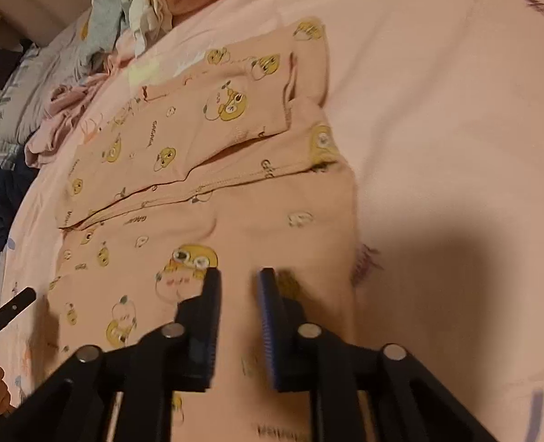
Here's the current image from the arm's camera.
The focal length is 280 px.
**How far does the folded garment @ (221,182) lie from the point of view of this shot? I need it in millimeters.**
about 190mm

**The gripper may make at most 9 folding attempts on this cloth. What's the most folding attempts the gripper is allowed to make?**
9 attempts

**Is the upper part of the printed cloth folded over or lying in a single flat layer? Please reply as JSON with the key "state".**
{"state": "folded over"}

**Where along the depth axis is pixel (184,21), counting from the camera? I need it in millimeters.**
about 354mm

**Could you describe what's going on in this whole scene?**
A peach-colored cloth with a yellow cartoon print lies on a pale surface, with its upper part folded over. Two dark gripper fingers reach in from the bottom of the view. More crumpled fabric is bunched up in the top left corner.

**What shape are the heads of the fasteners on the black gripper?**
The fastener heads are round.

